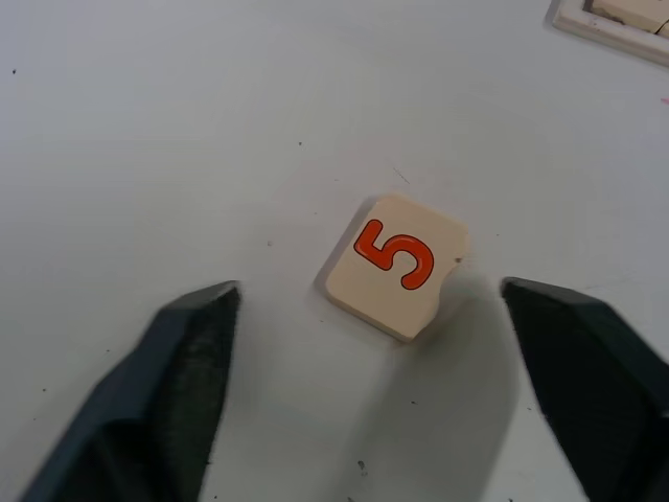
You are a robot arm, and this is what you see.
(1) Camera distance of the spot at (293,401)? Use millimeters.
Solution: 93 millimeters
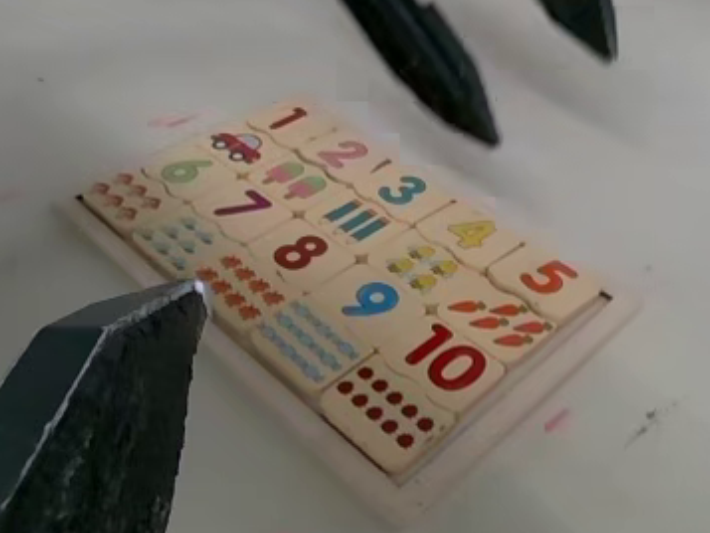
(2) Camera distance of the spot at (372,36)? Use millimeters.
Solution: 290 millimeters
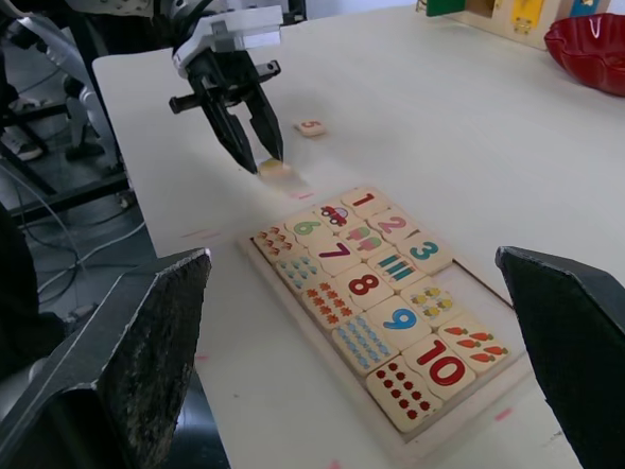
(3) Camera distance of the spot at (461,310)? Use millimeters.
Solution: 262 millimeters
